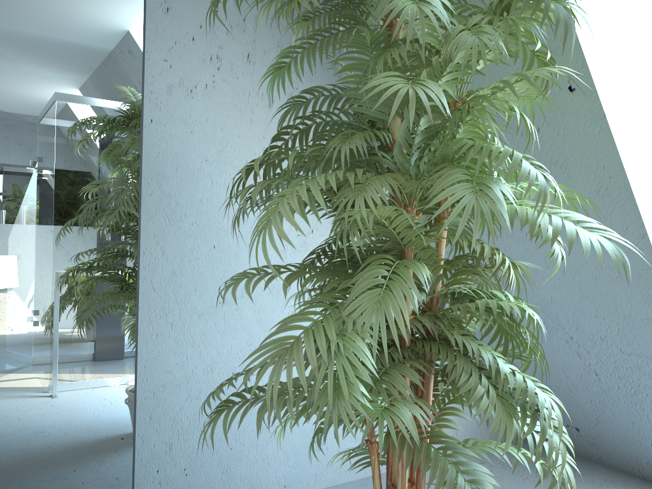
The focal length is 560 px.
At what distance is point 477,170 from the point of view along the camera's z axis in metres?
1.07

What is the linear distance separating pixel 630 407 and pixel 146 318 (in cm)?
209

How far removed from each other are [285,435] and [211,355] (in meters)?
0.51

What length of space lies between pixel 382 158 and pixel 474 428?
2211mm

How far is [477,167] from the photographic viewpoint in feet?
3.50

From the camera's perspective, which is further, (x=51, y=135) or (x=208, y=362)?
(x=208, y=362)

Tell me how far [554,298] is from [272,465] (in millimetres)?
1395

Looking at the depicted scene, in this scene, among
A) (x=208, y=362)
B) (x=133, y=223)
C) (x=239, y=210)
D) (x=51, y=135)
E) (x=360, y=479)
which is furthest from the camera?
(x=360, y=479)

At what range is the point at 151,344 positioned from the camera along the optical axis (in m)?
2.11

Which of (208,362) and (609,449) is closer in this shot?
(208,362)

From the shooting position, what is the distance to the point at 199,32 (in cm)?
219

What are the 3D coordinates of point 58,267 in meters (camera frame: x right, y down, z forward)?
(-0.92, 0.08, 1.94)

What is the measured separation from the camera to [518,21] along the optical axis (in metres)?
1.19

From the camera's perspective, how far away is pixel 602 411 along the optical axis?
2640 millimetres

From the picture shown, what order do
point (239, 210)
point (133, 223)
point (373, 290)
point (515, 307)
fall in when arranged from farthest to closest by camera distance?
1. point (133, 223)
2. point (239, 210)
3. point (515, 307)
4. point (373, 290)

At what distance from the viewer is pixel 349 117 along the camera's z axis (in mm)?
1443

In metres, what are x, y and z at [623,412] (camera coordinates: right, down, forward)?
(1.34, 0.76, 2.54)

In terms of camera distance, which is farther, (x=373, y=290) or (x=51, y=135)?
(x=51, y=135)

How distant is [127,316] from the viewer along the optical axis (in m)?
2.07

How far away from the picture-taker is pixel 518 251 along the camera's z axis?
2392 millimetres

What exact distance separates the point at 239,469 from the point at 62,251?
3.66 feet

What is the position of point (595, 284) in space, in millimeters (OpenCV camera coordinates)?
(1047, 155, 2197)

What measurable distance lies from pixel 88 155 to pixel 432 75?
1.31 meters
